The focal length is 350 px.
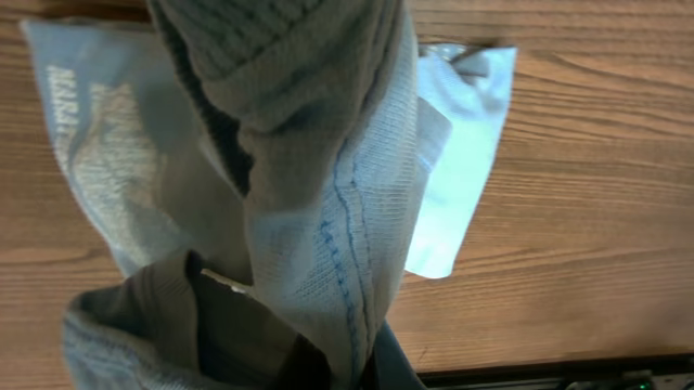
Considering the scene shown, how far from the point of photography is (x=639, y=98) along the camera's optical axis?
241 mm

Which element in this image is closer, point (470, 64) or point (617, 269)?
point (470, 64)

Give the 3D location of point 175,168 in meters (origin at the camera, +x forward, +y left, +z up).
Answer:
(0.211, 0.104, 0.017)

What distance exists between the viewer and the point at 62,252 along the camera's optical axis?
0.25m

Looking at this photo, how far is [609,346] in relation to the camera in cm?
44.9

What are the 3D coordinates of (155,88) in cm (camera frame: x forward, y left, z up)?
(18.9, 10.4, 5.9)

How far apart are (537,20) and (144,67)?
0.721 ft

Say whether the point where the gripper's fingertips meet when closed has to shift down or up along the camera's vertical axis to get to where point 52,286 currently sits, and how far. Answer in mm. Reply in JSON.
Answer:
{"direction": "down", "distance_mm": 35}

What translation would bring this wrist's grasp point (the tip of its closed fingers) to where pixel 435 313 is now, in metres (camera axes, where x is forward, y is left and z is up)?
(0.260, -0.089, -0.085)

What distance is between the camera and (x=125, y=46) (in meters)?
0.18

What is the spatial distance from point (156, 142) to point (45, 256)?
5.36 inches

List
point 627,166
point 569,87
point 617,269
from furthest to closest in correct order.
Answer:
1. point 617,269
2. point 627,166
3. point 569,87

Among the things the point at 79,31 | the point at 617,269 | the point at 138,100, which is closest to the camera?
the point at 79,31

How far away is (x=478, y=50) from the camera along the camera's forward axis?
0.662ft

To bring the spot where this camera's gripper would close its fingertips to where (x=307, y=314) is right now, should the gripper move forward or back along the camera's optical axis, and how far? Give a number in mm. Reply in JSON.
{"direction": "back", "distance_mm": 20}

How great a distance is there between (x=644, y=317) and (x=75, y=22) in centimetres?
59.6

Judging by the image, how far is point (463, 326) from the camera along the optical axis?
0.38 meters

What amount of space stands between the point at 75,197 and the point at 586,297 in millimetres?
472

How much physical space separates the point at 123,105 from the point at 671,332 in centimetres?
64.1

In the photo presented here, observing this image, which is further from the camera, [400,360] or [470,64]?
[470,64]

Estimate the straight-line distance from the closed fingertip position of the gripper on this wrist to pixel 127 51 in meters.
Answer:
0.18

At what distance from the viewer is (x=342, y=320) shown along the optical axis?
7.9 cm

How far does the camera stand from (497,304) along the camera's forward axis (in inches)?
14.20

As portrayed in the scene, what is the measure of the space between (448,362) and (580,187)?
0.829ft

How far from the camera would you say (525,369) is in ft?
1.48

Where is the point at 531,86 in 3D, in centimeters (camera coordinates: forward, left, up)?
(22.5, -11.8, 7.1)

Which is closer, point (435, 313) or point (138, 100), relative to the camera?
point (138, 100)
